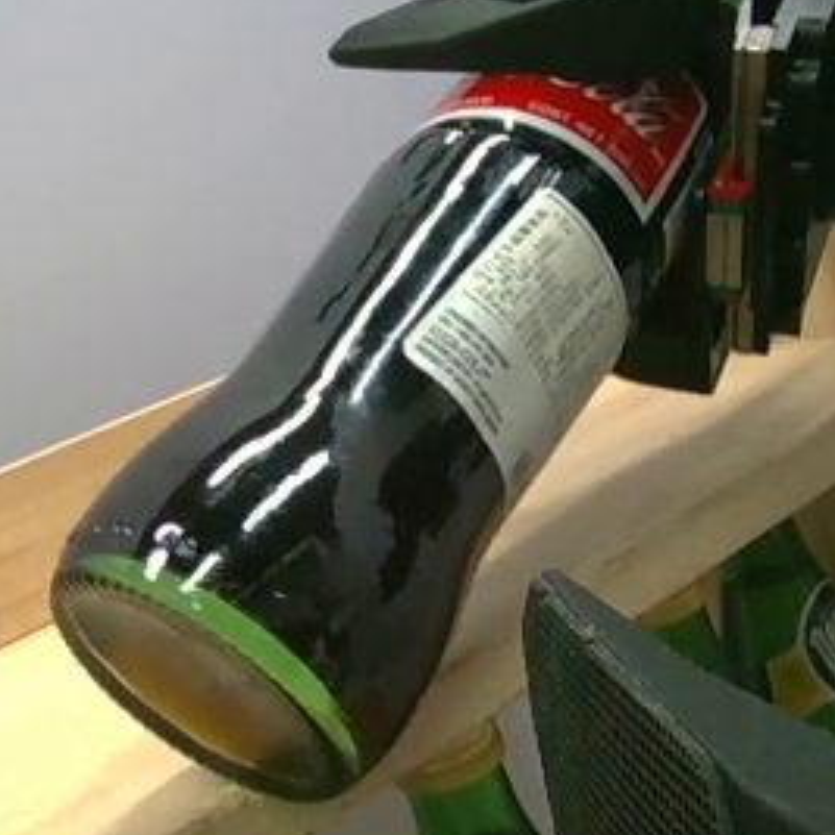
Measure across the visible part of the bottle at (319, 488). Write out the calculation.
Actual size: about 14.9 cm
Endpoints: (172, 742), (557, 80)
Apparent size = sqrt((557 - 172)^2 + (742 - 80)^2) = 766 px
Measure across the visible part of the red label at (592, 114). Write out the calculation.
Actual size: about 4.1 cm
Endpoints: (504, 75), (687, 156)
Apparent size = sqrt((687 - 504)^2 + (156 - 75)^2) = 200 px
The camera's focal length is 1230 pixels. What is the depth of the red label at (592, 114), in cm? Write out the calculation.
Depth = focal length * actual size / apparent size = 1230 * 4.1 / 200 = 25.2 cm
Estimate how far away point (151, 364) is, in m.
0.521
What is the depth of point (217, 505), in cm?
19.4
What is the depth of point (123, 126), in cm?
52.4
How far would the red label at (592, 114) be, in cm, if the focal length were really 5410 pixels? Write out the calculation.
Depth = focal length * actual size / apparent size = 5410 * 4.1 / 200 = 110.9 cm
